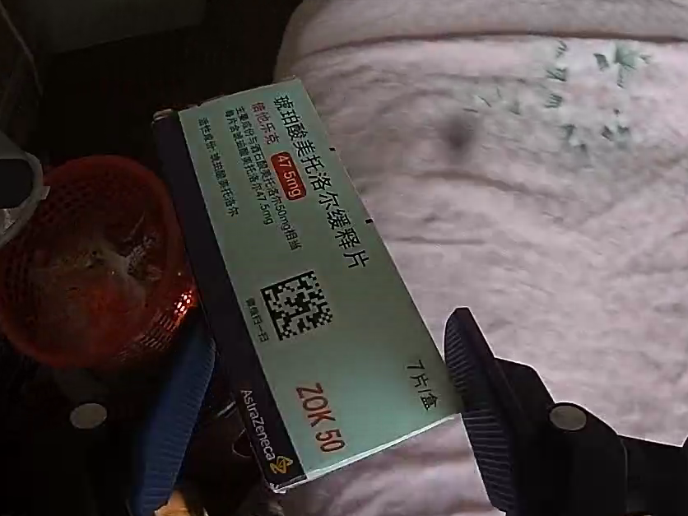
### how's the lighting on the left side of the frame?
dark, underexposed

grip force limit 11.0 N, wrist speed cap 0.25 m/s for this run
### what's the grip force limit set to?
11.0 N

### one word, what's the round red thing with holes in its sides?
basket

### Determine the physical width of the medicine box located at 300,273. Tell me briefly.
Looks like 4.2 cm.

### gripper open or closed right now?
open

